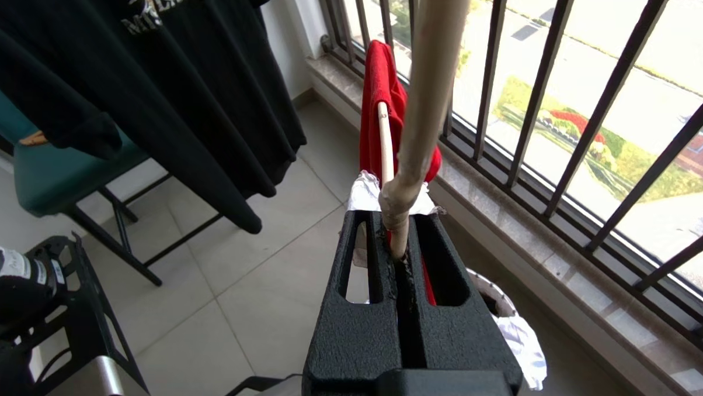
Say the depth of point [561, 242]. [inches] 39.3
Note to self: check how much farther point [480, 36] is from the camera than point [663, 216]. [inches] 5.3
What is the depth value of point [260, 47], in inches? 31.5
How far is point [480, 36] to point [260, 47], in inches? 19.9
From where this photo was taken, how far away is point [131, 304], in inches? 58.5
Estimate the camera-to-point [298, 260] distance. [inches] 56.6
